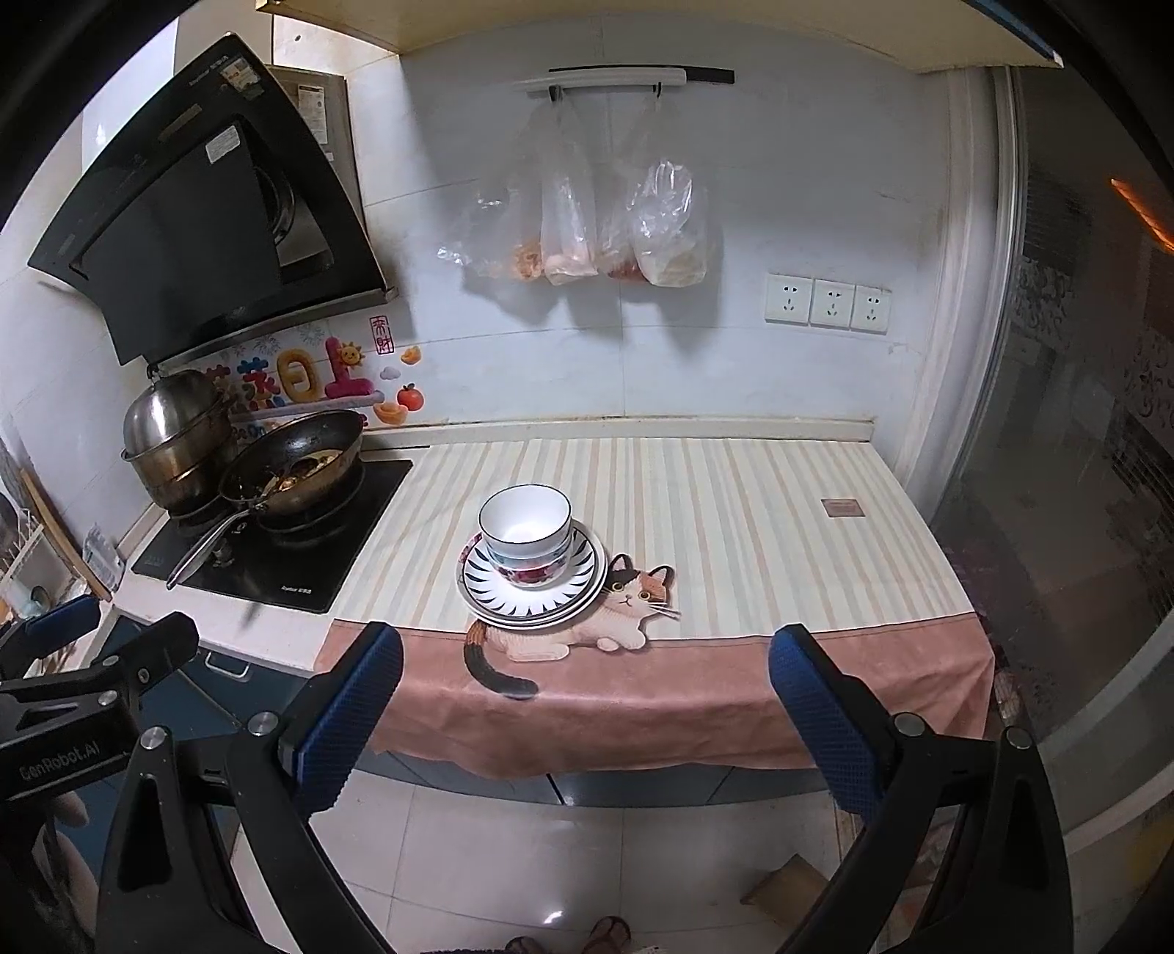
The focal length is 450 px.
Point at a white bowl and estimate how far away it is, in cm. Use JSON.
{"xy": [523, 521], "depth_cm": 57.5}
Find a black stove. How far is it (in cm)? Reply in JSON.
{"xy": [291, 561], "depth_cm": 67.0}
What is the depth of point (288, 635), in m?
0.550
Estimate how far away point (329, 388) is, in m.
0.873
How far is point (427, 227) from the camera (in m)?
0.654
